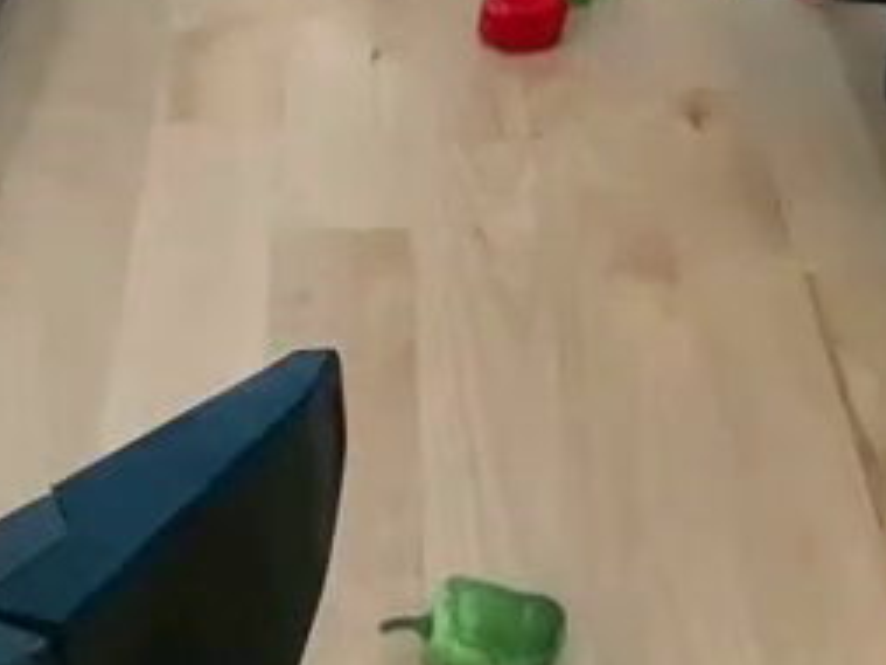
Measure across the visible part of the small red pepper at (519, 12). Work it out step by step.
Actual size ≈ 3.6 cm
Edge pixels: (481, 12), (569, 12)
Size in the image = 569 - 481 = 88 px
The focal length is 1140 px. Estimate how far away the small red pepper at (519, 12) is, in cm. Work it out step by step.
Depth = focal length × actual size / size in the image = 1140 × 3.6 / 88 = 46.6 cm
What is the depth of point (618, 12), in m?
0.501
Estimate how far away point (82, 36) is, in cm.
44.6
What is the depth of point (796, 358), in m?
0.388
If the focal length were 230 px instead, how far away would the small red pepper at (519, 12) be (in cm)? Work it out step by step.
Depth = focal length × actual size / size in the image = 230 × 3.6 / 88 = 9.4 cm
